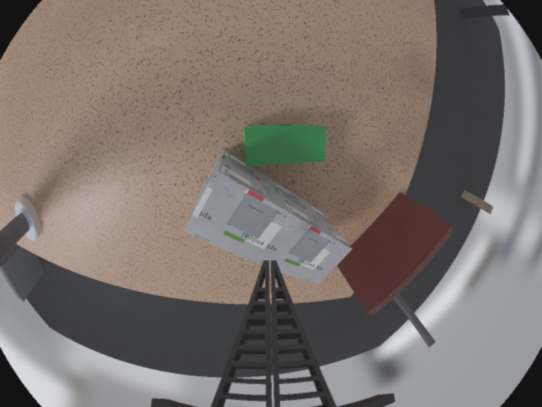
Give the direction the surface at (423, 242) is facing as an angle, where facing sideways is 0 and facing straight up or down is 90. ~0°.
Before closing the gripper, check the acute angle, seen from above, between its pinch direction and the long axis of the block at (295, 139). ~1°.
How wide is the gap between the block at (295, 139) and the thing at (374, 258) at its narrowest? ~6.8 inches.
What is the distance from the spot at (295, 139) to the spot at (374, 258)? ~8.4 inches.
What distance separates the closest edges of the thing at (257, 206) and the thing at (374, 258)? ~3.8 inches.
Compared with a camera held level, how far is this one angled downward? ~63°.
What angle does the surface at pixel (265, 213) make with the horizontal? ~0°.
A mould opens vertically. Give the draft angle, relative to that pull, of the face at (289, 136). ~90°.
